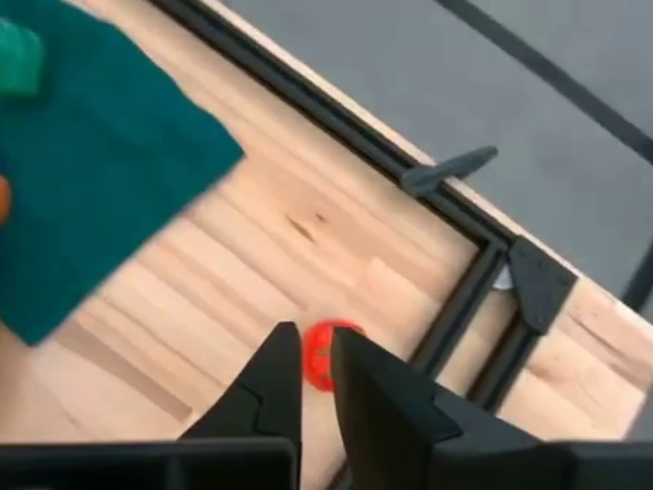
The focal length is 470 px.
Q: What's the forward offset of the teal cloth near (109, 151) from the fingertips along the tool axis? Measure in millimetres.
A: 290
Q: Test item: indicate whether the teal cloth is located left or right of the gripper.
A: left
